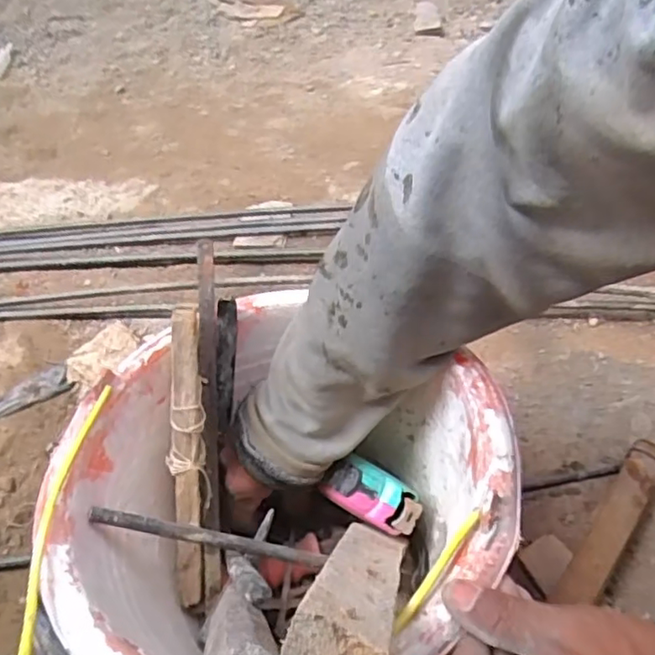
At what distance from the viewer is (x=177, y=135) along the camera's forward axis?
1011 mm

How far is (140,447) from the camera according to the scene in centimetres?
44.1

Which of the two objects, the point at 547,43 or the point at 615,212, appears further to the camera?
the point at 615,212

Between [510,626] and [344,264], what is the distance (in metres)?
0.217

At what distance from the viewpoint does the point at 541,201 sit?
0.309 m

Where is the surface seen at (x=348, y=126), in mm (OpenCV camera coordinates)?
(36, -337, 1027)

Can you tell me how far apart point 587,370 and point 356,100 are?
0.669 m

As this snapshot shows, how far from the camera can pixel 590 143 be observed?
262 millimetres

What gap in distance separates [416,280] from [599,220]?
0.100 m

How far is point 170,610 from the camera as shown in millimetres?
432

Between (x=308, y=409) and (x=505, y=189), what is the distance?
20.4 centimetres

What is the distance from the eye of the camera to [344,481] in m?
0.458

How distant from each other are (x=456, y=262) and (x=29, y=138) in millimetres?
945

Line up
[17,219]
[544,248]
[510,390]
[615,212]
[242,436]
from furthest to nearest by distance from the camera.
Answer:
[17,219], [510,390], [242,436], [544,248], [615,212]

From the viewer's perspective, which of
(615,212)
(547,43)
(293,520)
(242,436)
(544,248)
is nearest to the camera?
(547,43)

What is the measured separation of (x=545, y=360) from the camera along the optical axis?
64.6 cm

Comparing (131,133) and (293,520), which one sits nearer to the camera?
(293,520)

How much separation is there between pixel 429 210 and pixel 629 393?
396 mm

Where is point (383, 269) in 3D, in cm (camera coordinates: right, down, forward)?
(3.2, -3.4, 35.6)

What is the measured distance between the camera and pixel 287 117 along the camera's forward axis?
1.043m

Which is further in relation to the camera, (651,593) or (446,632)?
(651,593)

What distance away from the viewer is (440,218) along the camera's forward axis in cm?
32.8

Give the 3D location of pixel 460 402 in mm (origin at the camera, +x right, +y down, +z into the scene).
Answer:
(88, 50, 404)
